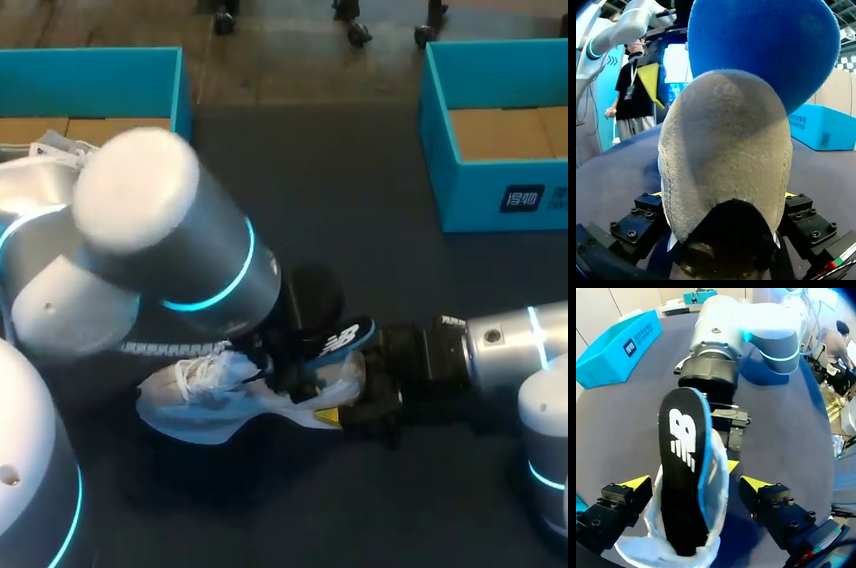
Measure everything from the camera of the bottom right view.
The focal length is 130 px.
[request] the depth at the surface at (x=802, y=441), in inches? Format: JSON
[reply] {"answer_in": 9.5}
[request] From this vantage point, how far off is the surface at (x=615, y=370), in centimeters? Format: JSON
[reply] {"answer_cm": 25.6}
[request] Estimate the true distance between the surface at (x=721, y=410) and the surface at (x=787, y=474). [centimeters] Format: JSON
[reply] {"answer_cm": 18.5}
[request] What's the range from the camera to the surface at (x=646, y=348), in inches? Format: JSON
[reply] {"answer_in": 14.6}
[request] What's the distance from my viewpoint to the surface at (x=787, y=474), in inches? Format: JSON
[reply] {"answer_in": 8.5}
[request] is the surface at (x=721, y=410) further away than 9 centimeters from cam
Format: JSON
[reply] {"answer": true}
